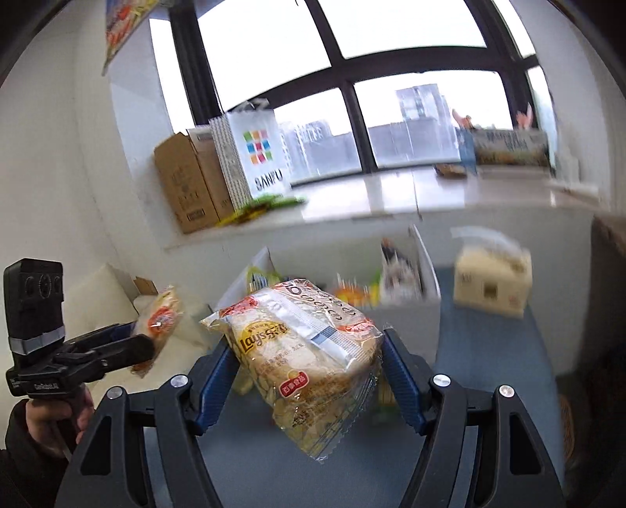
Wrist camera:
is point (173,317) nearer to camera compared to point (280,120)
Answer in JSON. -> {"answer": true}
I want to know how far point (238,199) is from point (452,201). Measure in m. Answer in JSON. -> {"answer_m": 0.742}
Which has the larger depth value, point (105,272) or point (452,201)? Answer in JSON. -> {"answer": "point (105,272)"}
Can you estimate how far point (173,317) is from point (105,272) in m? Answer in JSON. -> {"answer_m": 1.260}
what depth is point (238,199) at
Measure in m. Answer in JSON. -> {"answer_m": 0.878}
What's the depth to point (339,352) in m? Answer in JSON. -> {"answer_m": 0.094}
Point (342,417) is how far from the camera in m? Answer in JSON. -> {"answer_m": 0.090}
